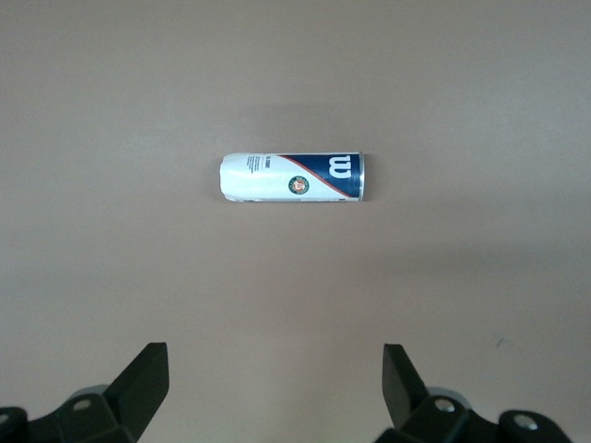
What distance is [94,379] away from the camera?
26.52 inches

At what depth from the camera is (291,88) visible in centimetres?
58.0

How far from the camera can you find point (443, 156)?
580 mm

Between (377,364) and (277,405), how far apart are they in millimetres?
199

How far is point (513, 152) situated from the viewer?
57.2cm

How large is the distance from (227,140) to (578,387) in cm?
73.4

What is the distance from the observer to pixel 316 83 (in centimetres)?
57.6

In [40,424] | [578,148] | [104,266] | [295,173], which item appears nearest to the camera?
[40,424]

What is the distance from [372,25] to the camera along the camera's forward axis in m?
0.56

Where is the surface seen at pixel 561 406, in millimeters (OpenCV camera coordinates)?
(466, 325, 627)

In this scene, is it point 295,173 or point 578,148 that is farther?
point 578,148

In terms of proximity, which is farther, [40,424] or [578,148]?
[578,148]

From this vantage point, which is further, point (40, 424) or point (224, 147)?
point (224, 147)

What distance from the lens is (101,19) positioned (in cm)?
58.2

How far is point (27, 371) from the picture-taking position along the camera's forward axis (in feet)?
2.23

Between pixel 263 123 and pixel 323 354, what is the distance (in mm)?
408

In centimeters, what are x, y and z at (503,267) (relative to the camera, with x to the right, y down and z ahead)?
(34.6, 7.7, 59.8)

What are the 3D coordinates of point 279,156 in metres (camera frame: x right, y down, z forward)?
(-0.023, -0.096, 0.540)

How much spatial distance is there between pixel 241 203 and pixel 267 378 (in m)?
0.32

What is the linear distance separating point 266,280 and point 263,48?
0.38 metres

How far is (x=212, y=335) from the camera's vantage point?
647mm

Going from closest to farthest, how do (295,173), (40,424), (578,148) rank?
(40,424), (295,173), (578,148)

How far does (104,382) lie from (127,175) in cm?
38.9
